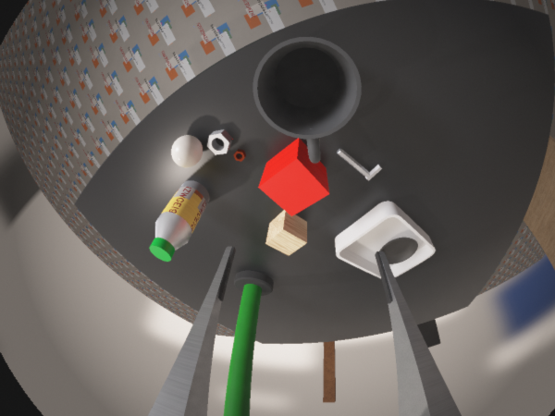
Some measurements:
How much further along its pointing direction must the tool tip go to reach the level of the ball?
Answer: 4.5 in
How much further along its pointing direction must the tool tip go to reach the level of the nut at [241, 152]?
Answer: 5.6 in
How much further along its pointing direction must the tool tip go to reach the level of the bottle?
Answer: 3.1 in
